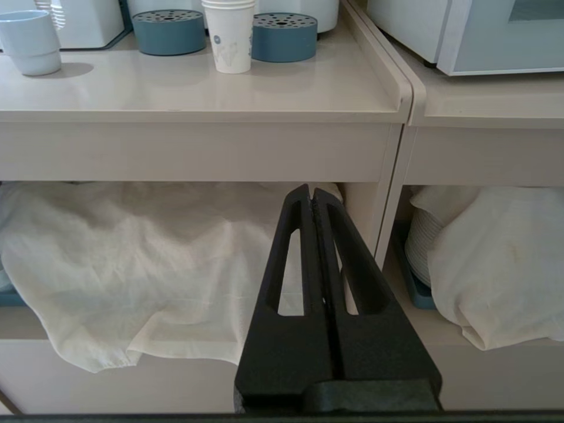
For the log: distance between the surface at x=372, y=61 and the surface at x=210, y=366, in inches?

Roughly 26.4 in in a straight line.

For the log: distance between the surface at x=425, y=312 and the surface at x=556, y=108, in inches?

Roughly 19.3 in in a straight line.

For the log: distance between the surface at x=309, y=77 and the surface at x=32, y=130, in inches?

Roughly 14.5 in in a straight line.

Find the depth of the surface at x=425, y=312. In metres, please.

I'd estimate 0.826 m.

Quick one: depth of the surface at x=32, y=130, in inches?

Estimated at 18.6 in.

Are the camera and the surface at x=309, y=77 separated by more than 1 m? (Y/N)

N.

